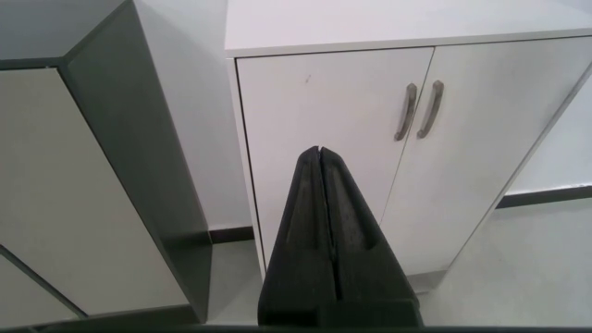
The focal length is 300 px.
<question>Which is at less depth: the surface at <474, 117> or the surface at <101, 270>? Return JSON.</question>
<answer>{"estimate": "surface at <474, 117>"}</answer>
<question>the depth at the surface at <354, 45> in mm? Return JSON.</question>
<answer>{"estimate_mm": 329}</answer>
<question>Checking: how far is the surface at <219, 212> from my camera right now in mm? Return JSON.</question>
<answer>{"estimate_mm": 866}</answer>
<question>Next, the distance between the surface at <59, 90> and the surface at <221, 217>. Report lengths in mm. Return JSON.</question>
<answer>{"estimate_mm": 604}</answer>
<question>Tell which is farther away: the surface at <59, 90> or the surface at <499, 103>. Return JSON.</question>
<answer>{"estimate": "surface at <499, 103>"}</answer>
